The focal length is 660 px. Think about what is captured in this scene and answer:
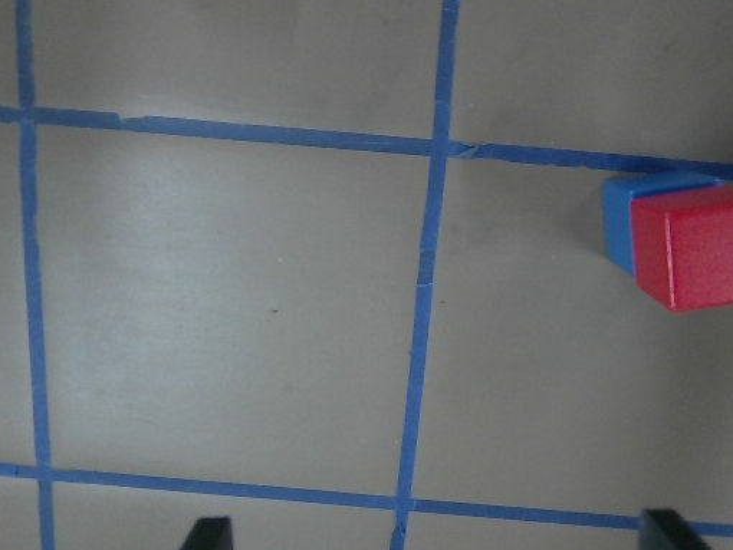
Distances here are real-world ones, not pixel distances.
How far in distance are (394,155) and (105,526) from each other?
0.324 meters

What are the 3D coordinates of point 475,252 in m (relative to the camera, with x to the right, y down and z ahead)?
(0.067, -0.014, 0.408)

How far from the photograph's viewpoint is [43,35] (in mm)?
390

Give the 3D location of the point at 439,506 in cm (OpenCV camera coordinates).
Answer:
(5.0, 15.8, 45.0)

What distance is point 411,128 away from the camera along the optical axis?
0.392 meters

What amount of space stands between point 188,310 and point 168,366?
41mm

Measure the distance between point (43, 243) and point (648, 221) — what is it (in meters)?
0.353

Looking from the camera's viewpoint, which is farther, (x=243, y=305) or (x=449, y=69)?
(x=243, y=305)

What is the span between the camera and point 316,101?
39.1cm

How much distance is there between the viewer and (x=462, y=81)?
1.262 ft

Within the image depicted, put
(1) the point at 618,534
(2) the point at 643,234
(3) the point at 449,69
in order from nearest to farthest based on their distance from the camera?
1. (2) the point at 643,234
2. (3) the point at 449,69
3. (1) the point at 618,534

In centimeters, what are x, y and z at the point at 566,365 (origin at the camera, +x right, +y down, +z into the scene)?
(12.9, 5.8, 42.3)

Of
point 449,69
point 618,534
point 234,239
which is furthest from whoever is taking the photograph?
point 618,534

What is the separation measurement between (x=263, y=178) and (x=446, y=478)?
0.231 meters

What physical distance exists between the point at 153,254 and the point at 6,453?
6.99 inches

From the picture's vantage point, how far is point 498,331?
41.9cm

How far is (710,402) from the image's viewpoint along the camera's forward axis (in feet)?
1.390

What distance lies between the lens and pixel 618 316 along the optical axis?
16.28 inches

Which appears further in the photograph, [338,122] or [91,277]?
[91,277]

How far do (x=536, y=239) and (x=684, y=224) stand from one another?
110mm

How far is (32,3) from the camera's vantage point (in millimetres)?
386

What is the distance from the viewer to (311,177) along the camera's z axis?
402 mm

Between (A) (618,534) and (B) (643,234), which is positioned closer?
(B) (643,234)
